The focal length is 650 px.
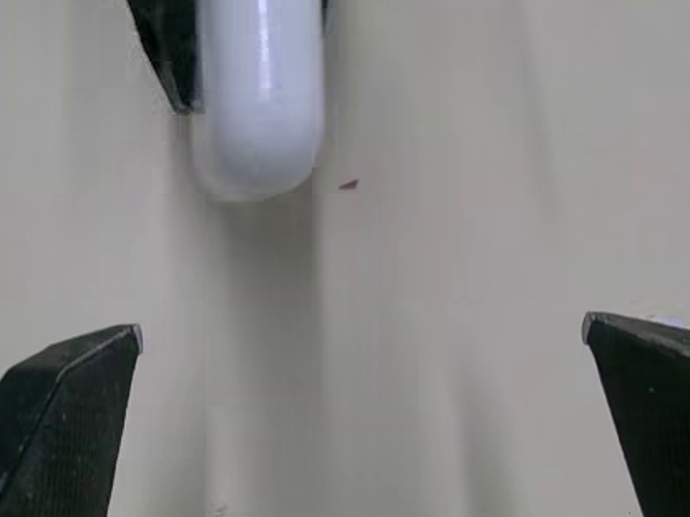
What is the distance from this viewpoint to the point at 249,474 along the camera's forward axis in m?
0.181

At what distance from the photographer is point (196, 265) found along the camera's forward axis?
0.192m

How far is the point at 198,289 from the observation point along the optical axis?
0.191m

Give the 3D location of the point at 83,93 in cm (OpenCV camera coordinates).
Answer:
(-8.1, -5.1, 19.8)

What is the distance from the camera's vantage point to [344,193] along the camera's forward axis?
0.210 m

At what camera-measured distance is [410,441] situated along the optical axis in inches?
7.56

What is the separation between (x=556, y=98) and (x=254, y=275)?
0.134 meters

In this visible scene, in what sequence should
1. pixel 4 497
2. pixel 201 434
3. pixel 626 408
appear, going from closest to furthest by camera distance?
1. pixel 4 497
2. pixel 626 408
3. pixel 201 434

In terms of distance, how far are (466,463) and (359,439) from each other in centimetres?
3.3

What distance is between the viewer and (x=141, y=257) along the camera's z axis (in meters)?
0.189

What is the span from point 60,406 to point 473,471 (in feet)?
0.487

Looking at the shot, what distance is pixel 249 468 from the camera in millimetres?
182

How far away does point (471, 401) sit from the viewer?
19.9 centimetres

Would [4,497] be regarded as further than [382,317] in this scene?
No

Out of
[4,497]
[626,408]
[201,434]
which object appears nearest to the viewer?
[4,497]

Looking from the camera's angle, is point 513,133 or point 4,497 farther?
point 513,133

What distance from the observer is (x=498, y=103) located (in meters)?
0.237

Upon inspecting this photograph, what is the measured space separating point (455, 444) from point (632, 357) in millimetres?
112

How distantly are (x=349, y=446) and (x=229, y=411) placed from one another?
3.6 cm

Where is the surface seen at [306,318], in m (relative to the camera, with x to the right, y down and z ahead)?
(-0.012, 0.018, 0.196)

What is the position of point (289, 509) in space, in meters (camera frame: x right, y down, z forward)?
(-0.016, 0.071, 0.181)

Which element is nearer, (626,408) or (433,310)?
(626,408)
